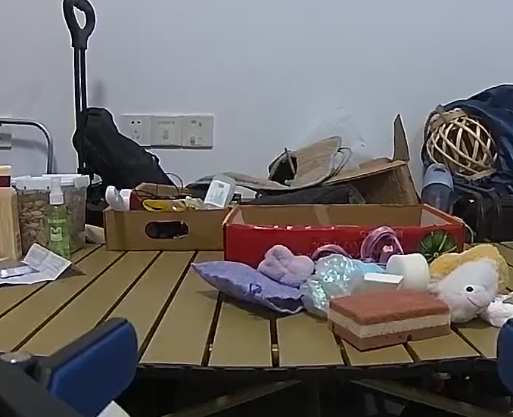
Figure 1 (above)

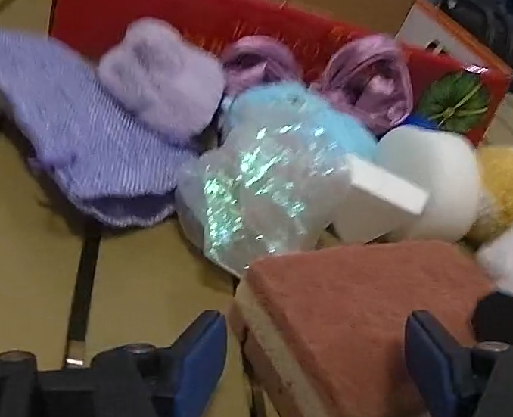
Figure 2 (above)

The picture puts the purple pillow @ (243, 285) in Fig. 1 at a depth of 0.589 m.
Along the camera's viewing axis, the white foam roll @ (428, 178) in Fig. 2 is 0.248 m out.
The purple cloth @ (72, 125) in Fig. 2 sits 0.218 m from the camera.
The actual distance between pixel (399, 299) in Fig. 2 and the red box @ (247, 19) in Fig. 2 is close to 0.221 m.
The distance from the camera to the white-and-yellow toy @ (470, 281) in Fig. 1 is 0.522 m.
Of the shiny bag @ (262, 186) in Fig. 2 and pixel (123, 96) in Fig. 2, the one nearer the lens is the shiny bag @ (262, 186) in Fig. 2.
